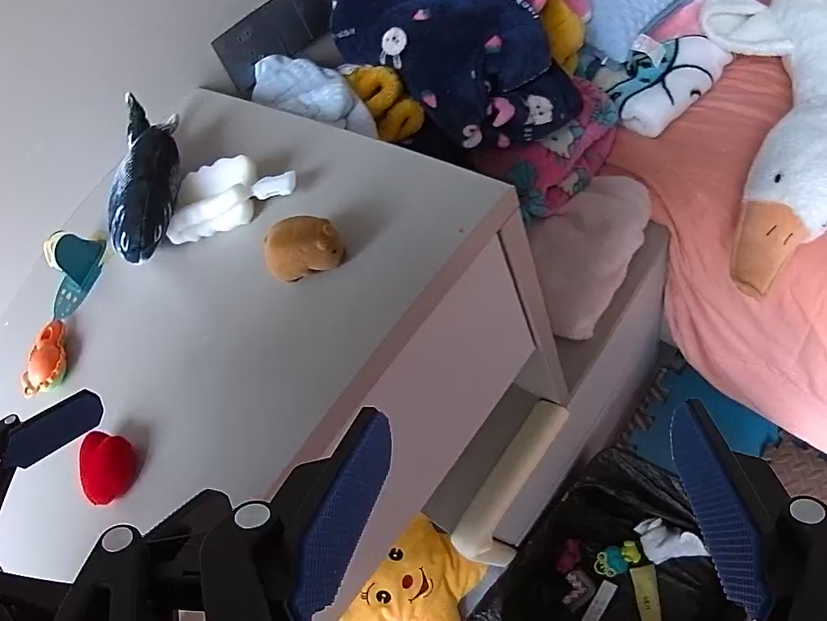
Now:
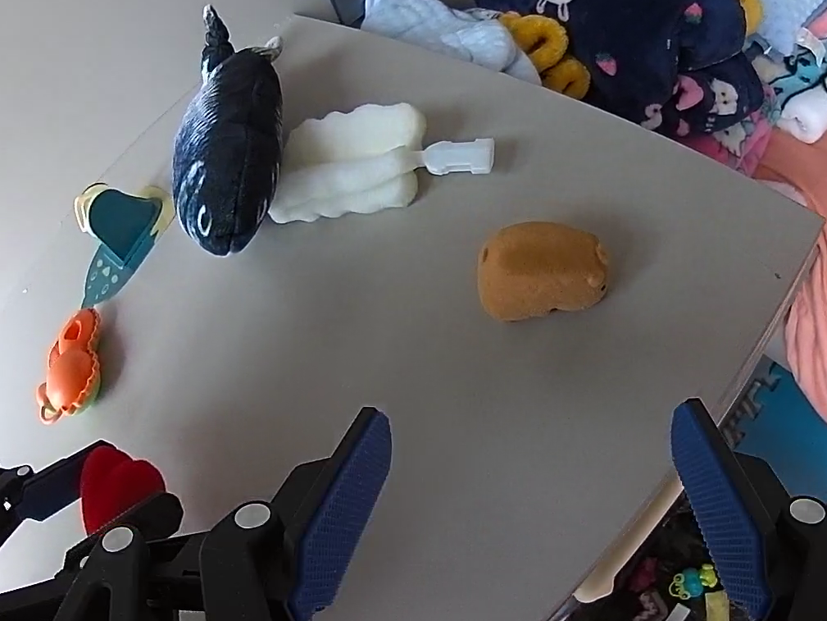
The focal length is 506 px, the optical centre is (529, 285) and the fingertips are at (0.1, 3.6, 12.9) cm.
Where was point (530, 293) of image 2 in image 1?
[286, 259]
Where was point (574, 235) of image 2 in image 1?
[310, 220]
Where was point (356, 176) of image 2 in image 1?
[213, 207]
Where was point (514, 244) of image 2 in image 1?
[277, 230]
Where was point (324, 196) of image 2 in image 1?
[197, 222]
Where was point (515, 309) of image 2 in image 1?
[283, 271]
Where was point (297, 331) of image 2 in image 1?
[184, 310]
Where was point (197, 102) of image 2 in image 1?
[122, 168]
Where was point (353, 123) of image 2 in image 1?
[213, 172]
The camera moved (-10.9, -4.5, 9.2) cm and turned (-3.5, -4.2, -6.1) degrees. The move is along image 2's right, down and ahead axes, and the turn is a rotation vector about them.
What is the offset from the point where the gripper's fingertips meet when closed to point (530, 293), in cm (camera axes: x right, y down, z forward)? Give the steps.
In image 1: (286, 259)
Lens distortion: too large to triangulate
Depth: about 16.4 cm
Right of the camera = (x - centre x) * depth / focal length = (530 - 529) * 16.4 / 506 = 0.0 cm
Down from the camera = (y - centre y) * depth / focal length = (293 - 285) * 16.4 / 506 = 0.3 cm
Offset = (right, down, depth) - fingertips = (0.0, 0.3, 16.4) - (0.1, 3.6, 12.9) = (-0.1, -3.3, 3.5) cm
Between the fingers? no
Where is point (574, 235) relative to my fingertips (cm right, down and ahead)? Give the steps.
In image 1: (310, 220)
Lens distortion: too large to triangulate
Depth: about 16.6 cm
Right of the camera = (x - centre x) * depth / focal length = (574 - 529) * 16.6 / 506 = 1.5 cm
Down from the camera = (y - centre y) * depth / focal length = (235 - 285) * 16.6 / 506 = -1.6 cm
Offset = (right, down, depth) - fingertips = (1.5, -1.6, 16.6) - (0.1, 3.6, 12.9) = (1.4, -5.2, 3.7) cm
Between the fingers? no
